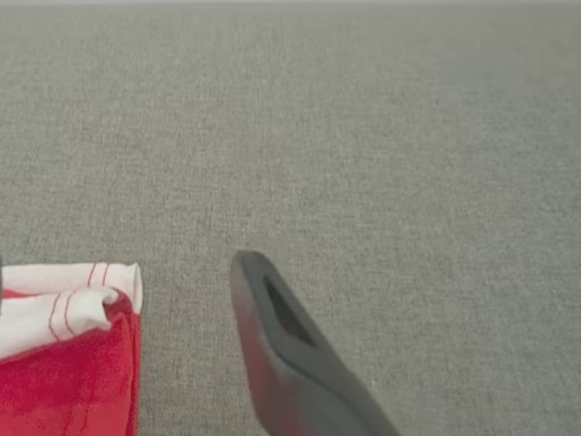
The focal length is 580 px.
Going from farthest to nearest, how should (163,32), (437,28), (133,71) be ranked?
(437,28) → (163,32) → (133,71)

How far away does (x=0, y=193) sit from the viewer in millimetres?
223

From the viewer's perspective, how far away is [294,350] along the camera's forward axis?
86mm

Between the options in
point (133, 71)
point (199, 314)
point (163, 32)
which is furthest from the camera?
point (163, 32)

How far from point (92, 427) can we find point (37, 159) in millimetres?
130

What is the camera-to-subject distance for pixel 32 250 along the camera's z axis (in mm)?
208

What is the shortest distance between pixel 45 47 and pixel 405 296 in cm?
23.3

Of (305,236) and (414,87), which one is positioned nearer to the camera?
(305,236)

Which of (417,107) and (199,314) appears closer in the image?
(199,314)

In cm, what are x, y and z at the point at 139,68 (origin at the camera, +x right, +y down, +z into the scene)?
(-7.9, -8.0, 29.8)

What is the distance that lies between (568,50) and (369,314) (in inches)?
8.78

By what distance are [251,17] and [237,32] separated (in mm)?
22

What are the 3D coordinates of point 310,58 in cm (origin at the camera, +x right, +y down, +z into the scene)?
(1.0, -8.5, 32.0)

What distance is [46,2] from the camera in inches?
19.55

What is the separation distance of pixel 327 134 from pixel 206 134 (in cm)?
5.4

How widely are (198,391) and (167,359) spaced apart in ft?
0.047

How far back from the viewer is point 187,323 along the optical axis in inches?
7.88

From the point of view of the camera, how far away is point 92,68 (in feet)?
0.965

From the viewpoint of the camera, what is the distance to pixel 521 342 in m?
0.219

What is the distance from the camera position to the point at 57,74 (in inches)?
11.27

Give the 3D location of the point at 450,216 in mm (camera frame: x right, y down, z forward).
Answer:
(61, -1, 251)

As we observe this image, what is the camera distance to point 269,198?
0.796 feet

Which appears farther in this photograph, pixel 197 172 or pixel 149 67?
pixel 149 67
